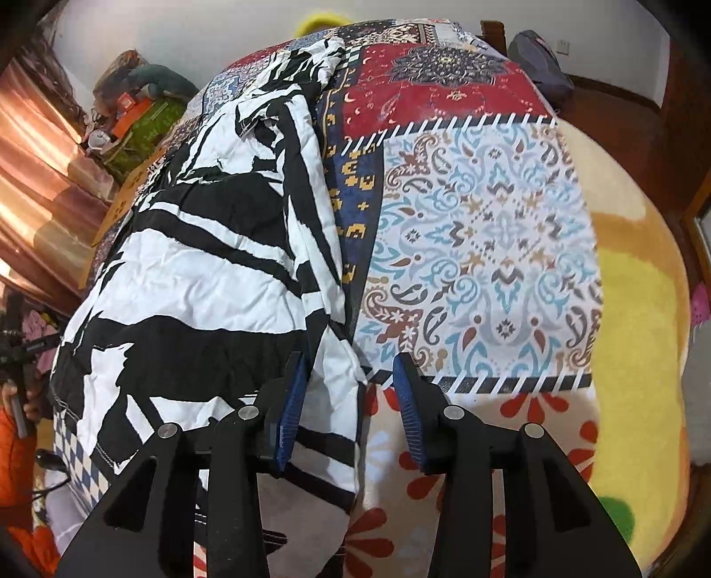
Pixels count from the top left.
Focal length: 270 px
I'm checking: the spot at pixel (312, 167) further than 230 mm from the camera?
no
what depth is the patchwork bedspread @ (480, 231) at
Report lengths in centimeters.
Depth: 13.0 cm.
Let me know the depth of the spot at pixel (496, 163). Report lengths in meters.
0.131 m or so.
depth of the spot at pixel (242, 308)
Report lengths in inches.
5.5 in or so.
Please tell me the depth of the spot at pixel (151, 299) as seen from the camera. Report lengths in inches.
It's 5.4 in away.
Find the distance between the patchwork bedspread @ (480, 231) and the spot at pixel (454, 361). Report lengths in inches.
Roughly 2.7 in.
